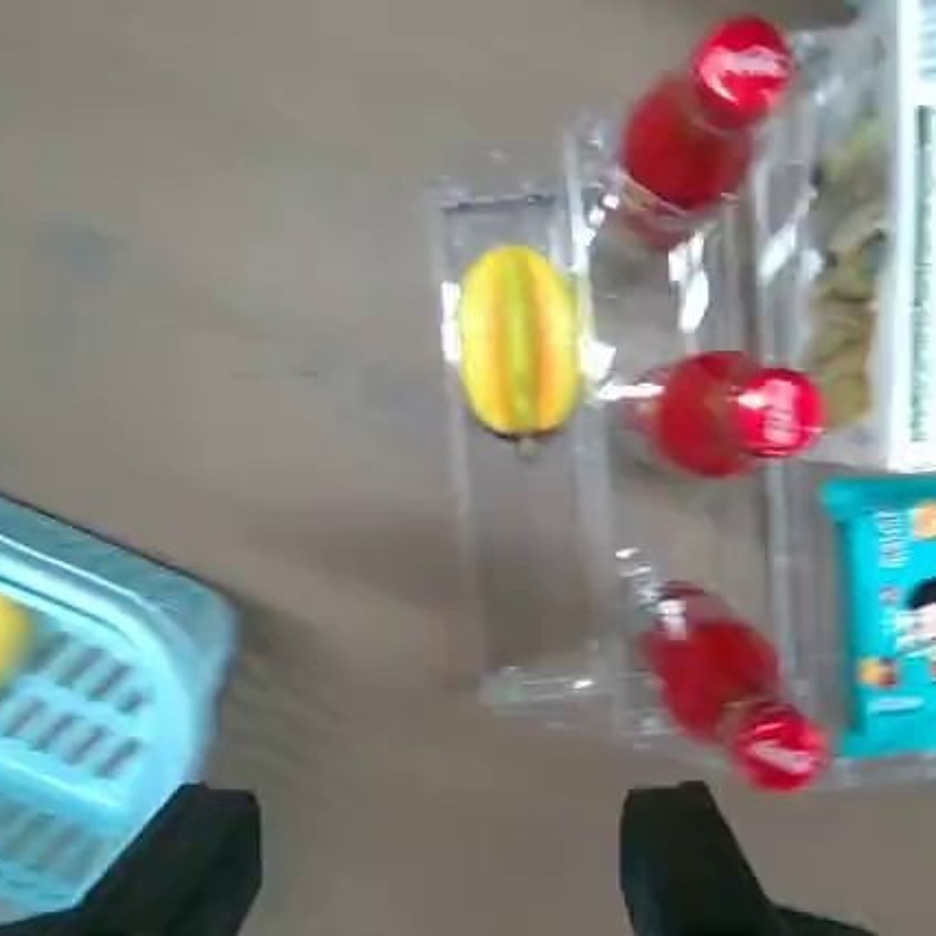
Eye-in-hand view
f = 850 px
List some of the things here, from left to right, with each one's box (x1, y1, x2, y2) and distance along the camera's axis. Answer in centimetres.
clear plastic tray: [432, 103, 848, 765]; 53.1 cm
yellow toy fruit: [458, 246, 581, 438]; 44.9 cm
red Coca-Cola bottle: [614, 18, 794, 250]; 29.0 cm
red Coca-Cola bottle: [620, 351, 824, 476]; 28.9 cm
red Coca-Cola bottle: [638, 581, 829, 791]; 33.0 cm

